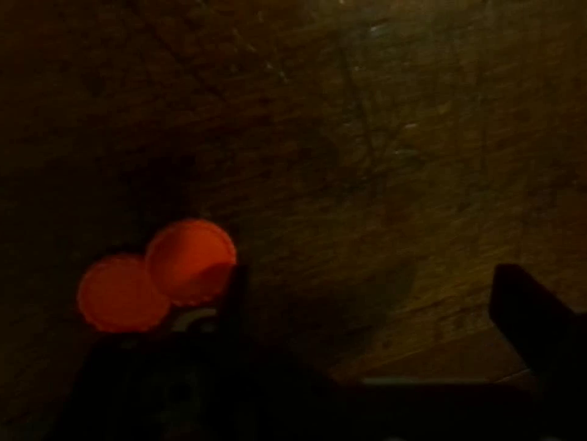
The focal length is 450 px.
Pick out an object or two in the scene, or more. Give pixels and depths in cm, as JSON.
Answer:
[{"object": "brighter disc", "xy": [189, 260], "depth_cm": 15.2}, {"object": "duller disc", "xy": [121, 296], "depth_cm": 15.4}]

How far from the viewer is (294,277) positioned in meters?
0.177

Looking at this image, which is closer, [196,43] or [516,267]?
[196,43]

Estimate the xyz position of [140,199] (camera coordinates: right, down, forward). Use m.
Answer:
(-0.051, -0.007, 0.149)

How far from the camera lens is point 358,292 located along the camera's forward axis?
18.8 cm

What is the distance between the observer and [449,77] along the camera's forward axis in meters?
0.157

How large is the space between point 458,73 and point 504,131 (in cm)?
3.2

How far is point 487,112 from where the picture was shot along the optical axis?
0.167m

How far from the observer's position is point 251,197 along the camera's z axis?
158 mm

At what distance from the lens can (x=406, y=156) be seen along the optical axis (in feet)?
0.546

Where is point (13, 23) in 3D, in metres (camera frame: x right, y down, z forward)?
(-0.075, -0.052, 0.119)

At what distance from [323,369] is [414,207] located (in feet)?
0.276

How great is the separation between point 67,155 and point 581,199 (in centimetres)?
20.5

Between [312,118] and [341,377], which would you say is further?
[341,377]

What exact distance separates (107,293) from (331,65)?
4.21 inches

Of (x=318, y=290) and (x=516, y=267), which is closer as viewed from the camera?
(x=516, y=267)

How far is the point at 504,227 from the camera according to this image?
0.193 meters

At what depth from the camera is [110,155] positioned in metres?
0.140
